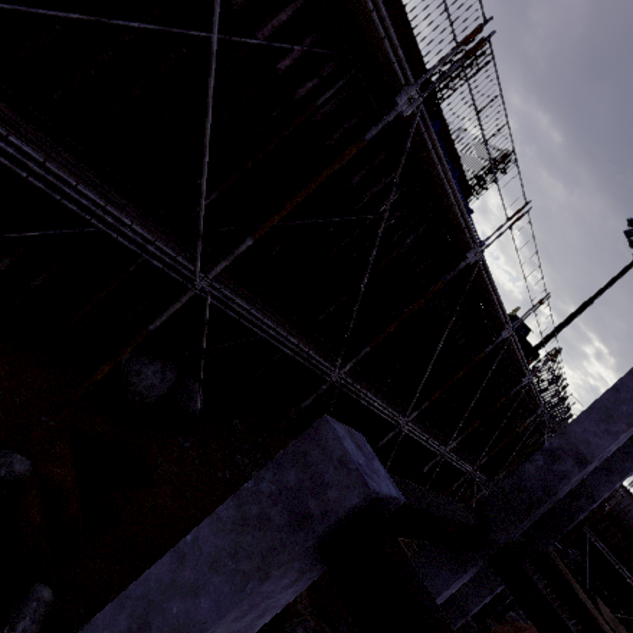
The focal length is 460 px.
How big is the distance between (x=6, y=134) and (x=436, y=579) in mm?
7618

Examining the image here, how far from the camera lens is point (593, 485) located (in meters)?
10.3

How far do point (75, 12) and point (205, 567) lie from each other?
596cm

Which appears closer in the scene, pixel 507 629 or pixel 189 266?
pixel 189 266

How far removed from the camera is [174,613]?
3.12 m

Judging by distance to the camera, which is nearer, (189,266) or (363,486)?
(363,486)

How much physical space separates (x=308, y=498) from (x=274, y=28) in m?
6.25

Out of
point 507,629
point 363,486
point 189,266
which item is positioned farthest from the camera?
point 507,629

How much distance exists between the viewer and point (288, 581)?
10.2ft

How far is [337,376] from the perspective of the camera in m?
9.62

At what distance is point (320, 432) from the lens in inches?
124

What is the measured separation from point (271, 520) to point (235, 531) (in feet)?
0.92

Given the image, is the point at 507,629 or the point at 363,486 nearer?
the point at 363,486

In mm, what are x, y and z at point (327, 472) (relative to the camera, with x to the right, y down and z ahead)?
(88, 1000, 2990)

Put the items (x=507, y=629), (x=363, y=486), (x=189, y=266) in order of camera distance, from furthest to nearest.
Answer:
(x=507, y=629), (x=189, y=266), (x=363, y=486)

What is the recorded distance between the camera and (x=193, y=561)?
3219mm

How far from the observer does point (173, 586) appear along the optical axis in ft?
10.6

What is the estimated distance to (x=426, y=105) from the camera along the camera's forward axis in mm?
14034

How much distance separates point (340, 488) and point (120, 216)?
13.7 feet

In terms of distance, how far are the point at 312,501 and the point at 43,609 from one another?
3960 millimetres

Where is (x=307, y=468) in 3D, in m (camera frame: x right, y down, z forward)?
(-0.04, 1.00, 3.08)

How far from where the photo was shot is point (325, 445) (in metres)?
3.08

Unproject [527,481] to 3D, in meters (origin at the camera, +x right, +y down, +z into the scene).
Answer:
(3.21, 2.51, 6.70)
